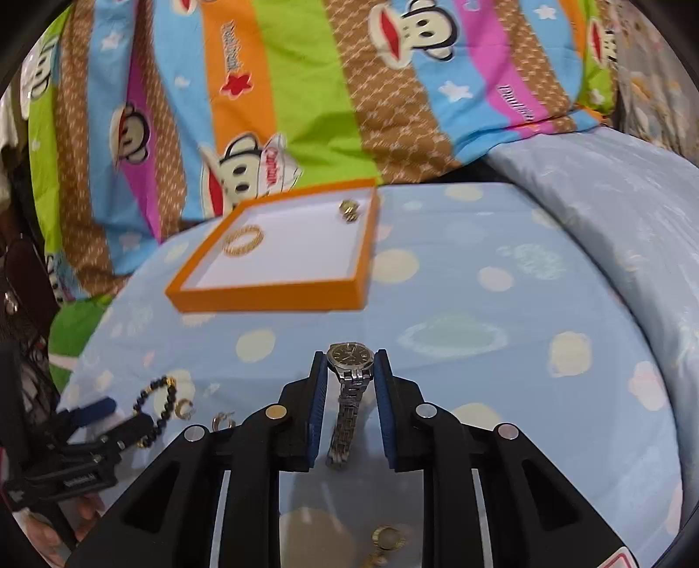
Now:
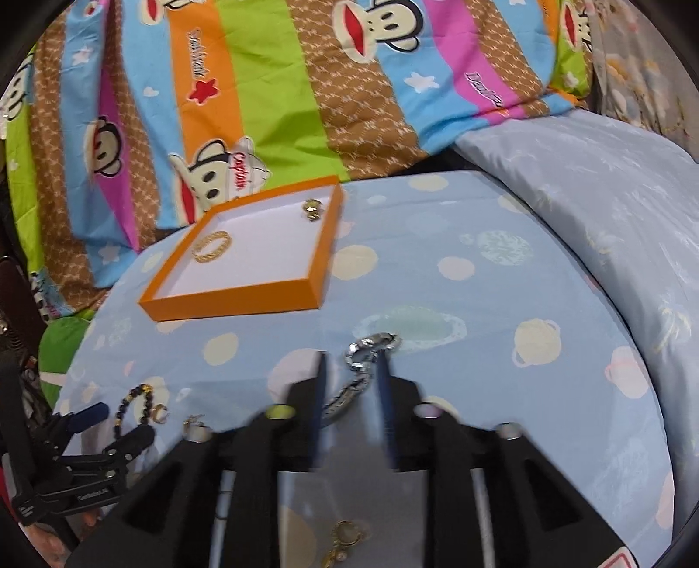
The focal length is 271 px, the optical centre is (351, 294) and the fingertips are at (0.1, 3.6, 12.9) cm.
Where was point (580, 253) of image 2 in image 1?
[608, 270]
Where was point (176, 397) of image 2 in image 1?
[203, 392]
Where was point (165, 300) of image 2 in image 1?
[192, 292]
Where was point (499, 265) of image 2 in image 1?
[535, 278]
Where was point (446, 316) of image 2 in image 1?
[487, 327]
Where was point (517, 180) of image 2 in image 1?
[550, 196]
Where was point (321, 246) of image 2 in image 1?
[364, 248]
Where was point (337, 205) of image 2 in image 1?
[375, 208]
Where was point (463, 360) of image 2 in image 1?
[502, 369]
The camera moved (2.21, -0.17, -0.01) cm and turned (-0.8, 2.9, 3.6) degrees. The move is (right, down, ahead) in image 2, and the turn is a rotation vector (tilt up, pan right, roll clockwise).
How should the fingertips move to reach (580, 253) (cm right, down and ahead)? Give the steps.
In image 1: (608, 270)
Lens distortion: too large to triangulate
Estimated depth: about 16.9 cm
Right of the camera: about 19.8 cm
Down from the camera: about -3.5 cm
Offset = (right, down, depth) - fingertips = (19.8, -3.5, 16.9) - (0.1, 3.6, 12.9) = (19.7, -7.1, 4.0) cm
Between the fingers? no
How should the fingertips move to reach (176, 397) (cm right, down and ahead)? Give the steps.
In image 1: (203, 392)
Lens distortion: too large to triangulate
Estimated depth: about 17.5 cm
Right of the camera: about -14.2 cm
Down from the camera: about 8.4 cm
Offset = (right, down, depth) - fingertips = (-14.2, 8.4, 17.5) - (0.1, 3.6, 12.9) = (-14.3, 4.8, 4.6) cm
Between the fingers? no
